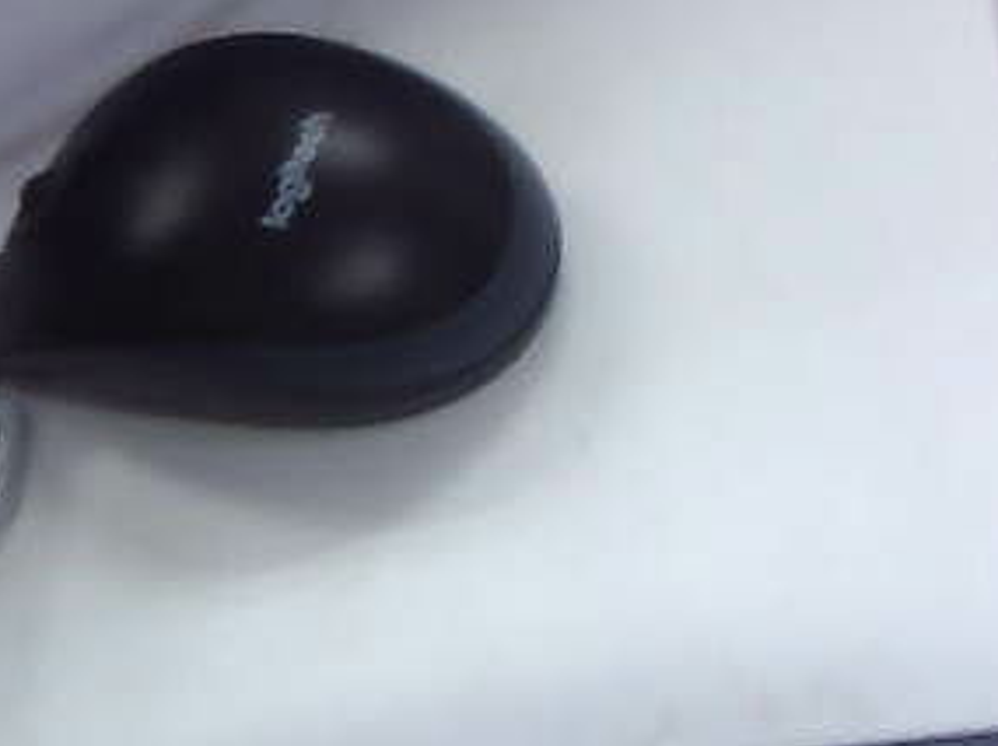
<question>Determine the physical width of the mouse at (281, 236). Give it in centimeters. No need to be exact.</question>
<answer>around 6 centimeters</answer>
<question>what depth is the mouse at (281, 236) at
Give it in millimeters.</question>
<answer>around 230 millimeters</answer>
